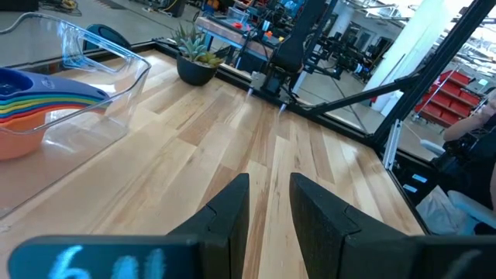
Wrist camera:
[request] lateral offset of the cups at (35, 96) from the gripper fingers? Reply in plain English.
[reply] The left-right offset of the cups at (35, 96) with respect to the end effector is 223 millimetres to the left.
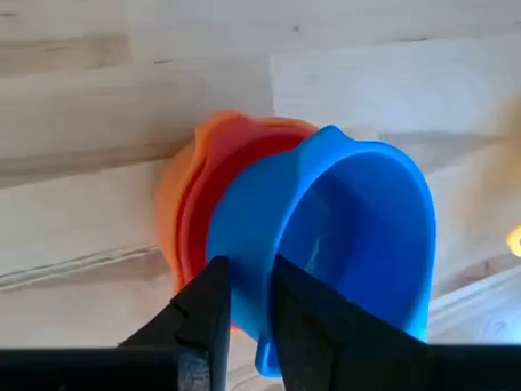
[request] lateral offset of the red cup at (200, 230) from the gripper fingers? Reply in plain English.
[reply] The left-right offset of the red cup at (200, 230) with respect to the end effector is 16 millimetres to the left.
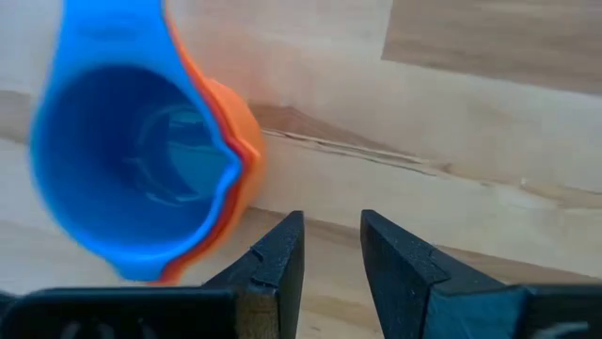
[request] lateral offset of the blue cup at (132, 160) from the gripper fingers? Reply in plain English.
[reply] The left-right offset of the blue cup at (132, 160) with respect to the end effector is 100 millimetres to the left.
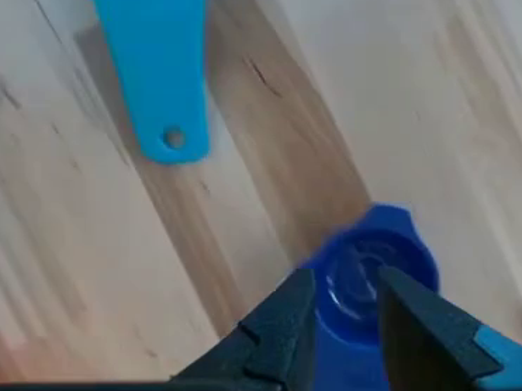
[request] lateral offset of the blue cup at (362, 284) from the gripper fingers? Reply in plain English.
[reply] The left-right offset of the blue cup at (362, 284) with respect to the end effector is 13 millimetres to the right.
